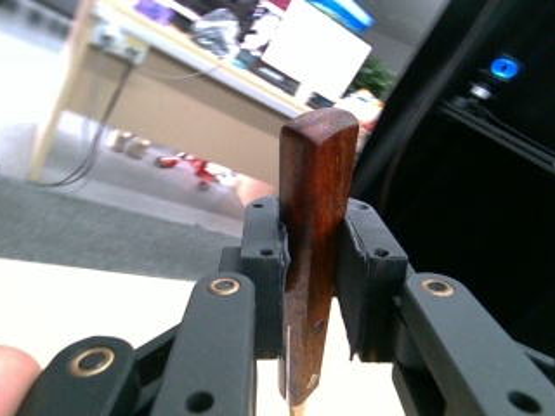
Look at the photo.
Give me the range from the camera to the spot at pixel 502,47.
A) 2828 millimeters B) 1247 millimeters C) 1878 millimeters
B) 1247 millimeters
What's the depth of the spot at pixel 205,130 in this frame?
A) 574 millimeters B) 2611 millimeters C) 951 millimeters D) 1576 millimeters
D) 1576 millimeters
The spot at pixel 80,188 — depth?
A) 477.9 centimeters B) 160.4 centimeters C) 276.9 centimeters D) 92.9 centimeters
B) 160.4 centimeters
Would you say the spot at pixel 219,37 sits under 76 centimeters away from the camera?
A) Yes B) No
B) No
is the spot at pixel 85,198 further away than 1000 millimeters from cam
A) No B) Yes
B) Yes
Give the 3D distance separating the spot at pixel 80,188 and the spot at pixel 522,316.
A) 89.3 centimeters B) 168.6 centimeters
B) 168.6 centimeters
